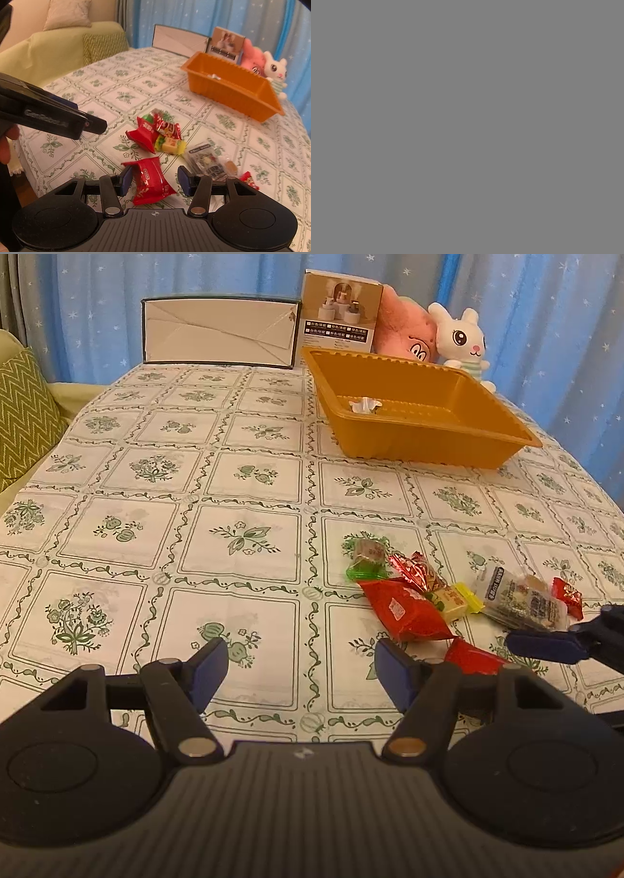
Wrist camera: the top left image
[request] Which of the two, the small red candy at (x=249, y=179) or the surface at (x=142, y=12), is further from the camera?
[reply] The surface at (x=142, y=12)
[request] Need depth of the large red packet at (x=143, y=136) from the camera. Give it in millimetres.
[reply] 189 mm
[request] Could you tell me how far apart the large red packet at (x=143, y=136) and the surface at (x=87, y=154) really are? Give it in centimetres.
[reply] 8.5 cm
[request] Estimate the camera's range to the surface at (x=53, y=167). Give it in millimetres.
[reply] 165 mm
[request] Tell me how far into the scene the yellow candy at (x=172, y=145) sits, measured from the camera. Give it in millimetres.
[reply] 205 mm
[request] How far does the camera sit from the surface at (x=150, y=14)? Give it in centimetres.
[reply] 97.6 cm
